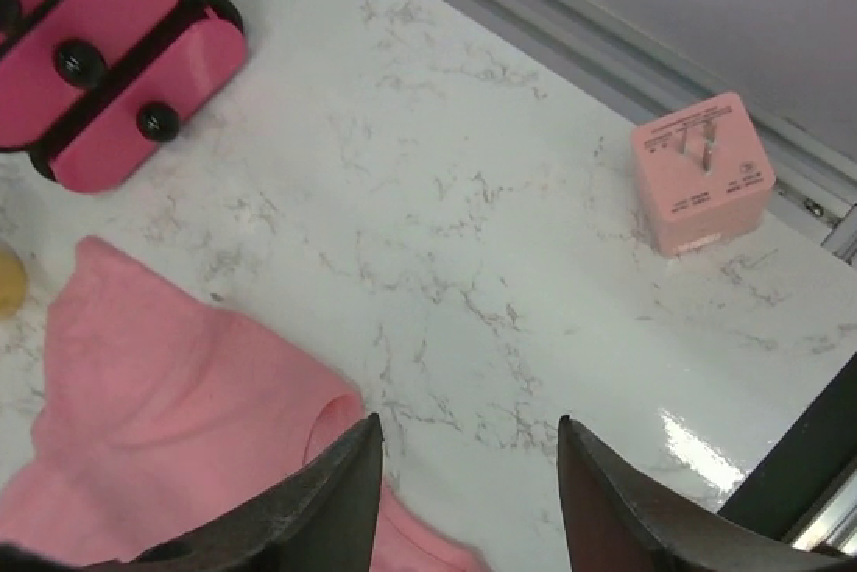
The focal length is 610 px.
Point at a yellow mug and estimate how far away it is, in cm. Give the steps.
Location: (2, 270)
Edge pixels: (3, 247), (3, 315)
Size in the image = 315 - 247 = 68 px
True size ≈ 5.7 cm
Depth = focal length × true size / size in the image = 610 × 5.7 / 68 = 51.1 cm
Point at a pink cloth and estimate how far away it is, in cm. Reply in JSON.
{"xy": [183, 409], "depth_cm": 44.7}
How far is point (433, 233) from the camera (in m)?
0.420
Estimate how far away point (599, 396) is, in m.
0.377
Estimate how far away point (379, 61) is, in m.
0.450
